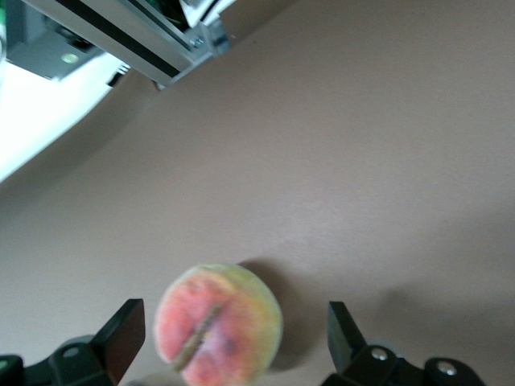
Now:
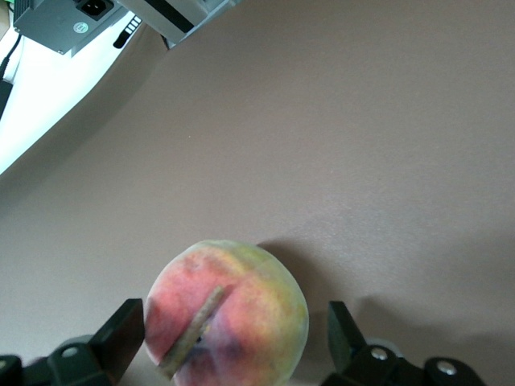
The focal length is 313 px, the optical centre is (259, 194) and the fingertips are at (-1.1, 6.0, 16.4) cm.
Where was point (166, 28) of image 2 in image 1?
[157, 75]
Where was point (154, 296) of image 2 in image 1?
[165, 311]
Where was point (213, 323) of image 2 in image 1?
[213, 330]
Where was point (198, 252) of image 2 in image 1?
[198, 276]
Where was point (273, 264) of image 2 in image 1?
[256, 283]
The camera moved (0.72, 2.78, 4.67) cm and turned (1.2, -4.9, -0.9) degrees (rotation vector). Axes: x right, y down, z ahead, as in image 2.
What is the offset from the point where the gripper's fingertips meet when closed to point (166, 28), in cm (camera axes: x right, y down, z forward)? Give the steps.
Same point in image 1: (157, 75)
Lens distortion: small
With the camera's turn undone = (157, 75) rotated by (-1.2, 4.9, 0.9) degrees = (188, 84)
Disparity in y = 84 - 28 = 56 px
Pixels from centre = 84 - 194 = -110 px
Depth = (focal length · move down - pixels from centre · move ahead) / disparity = (313 · 2.78 - (-110) · 4.67) / 56 = (870.14 - (-513.7)) / 56 = 1383.84 / 56 = 24.7 cm
Right of the camera ≈ -7.4 cm
Down from the camera ≈ -13.3 cm
Offset = (right, down, depth) - fingertips = (-7.4, -13.3, 24.7) - (-1.1, 6.0, 16.4) = (-6.3, -19.3, 8.3) cm
Between the fingers? no
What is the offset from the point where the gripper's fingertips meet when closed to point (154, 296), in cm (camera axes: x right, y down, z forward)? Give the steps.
Same point in image 1: (165, 311)
Lens distortion: small
With the camera's turn undone = (165, 311) rotated by (-1.2, 4.9, 0.9) degrees = (191, 315)
Disparity in x = 191 - 154 = 37 px
Pixels from centre = 191 - 259 = -68 px
Depth = (focal length · move right - pixels from centre · move ahead) / disparity = (313 · 0.72 - (-68) · 4.67) / 37 = (225.36 - (-317.56)) / 37 = 542.92 / 37 = 14.7 cm
Right of the camera = (x - centre x) · depth / focal length = (154 - 259) · 14.7 / 313 = -4.9 cm
Down from the camera = (y - centre y) · depth / focal length = (296 - 194) · 14.7 / 313 = 4.8 cm
Offset = (right, down, depth) - fingertips = (-4.9, 4.8, 14.7) - (-1.1, 6.0, 16.4) = (-3.8, -1.2, -1.7) cm
Between the fingers? maybe
